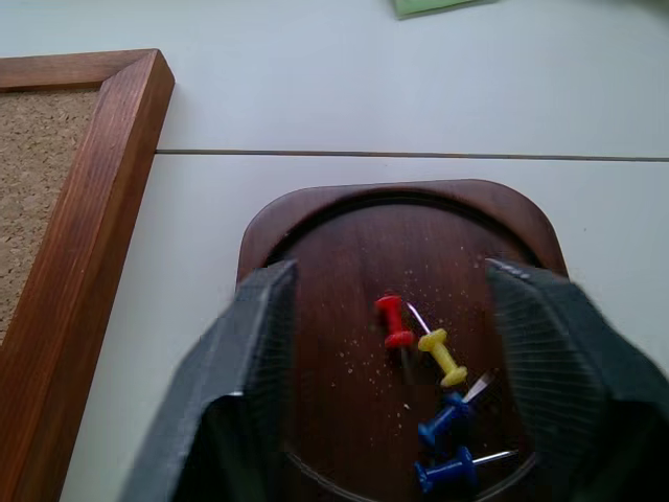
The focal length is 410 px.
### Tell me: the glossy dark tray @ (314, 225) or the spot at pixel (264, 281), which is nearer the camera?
The spot at pixel (264, 281)

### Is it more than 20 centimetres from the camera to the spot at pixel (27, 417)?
No

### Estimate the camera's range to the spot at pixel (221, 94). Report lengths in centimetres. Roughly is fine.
19 centimetres

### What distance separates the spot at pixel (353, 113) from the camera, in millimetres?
181 millimetres

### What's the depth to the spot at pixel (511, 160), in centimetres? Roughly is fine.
16 centimetres

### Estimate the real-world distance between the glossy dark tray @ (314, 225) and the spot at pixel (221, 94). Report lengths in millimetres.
89 millimetres

